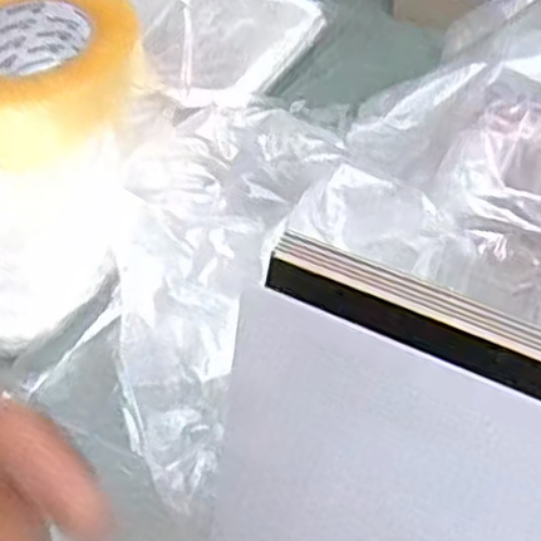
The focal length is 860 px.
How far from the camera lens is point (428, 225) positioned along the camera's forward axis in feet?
1.269

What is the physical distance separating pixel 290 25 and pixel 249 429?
42.1cm

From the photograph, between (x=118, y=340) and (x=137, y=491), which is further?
(x=118, y=340)

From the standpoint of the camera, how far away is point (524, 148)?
390 mm

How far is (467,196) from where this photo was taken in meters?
0.387

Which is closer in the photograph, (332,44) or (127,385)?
(127,385)

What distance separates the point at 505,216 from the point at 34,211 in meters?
0.265

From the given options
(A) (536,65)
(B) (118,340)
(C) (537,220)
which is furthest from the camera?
(B) (118,340)

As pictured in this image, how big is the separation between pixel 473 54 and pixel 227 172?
141 millimetres

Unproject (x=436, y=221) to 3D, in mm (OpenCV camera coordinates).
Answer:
(74, -22, 387)

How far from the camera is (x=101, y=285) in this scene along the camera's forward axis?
0.475m

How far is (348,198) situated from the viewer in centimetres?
40.6

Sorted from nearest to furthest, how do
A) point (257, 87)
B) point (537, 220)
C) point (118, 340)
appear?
point (537, 220), point (118, 340), point (257, 87)

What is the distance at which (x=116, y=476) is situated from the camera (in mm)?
423

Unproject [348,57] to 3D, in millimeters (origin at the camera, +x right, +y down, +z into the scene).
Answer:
(56, -153, 616)

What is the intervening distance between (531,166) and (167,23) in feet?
1.091

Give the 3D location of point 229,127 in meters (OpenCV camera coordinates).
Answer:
(-0.022, -0.077, 0.466)

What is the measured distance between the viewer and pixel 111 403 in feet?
1.456

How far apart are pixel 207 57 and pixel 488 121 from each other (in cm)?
24.8

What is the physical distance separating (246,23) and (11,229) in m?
0.232

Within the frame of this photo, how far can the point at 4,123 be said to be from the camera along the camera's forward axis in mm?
513

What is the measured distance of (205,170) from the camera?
1.509ft

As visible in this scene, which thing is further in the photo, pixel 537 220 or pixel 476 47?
pixel 476 47
